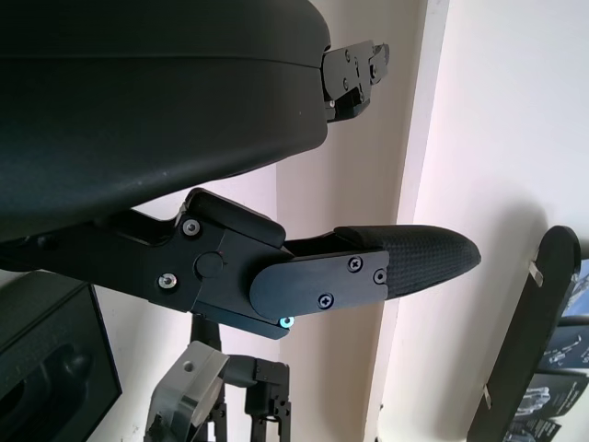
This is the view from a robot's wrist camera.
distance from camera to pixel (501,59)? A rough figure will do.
It's 614 mm away.
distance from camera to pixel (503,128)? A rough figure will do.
It's 669 mm away.
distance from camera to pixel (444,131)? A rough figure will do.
It's 674 mm away.
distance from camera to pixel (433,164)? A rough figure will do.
It's 705 mm away.
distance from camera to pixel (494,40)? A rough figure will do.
It's 601 mm away.
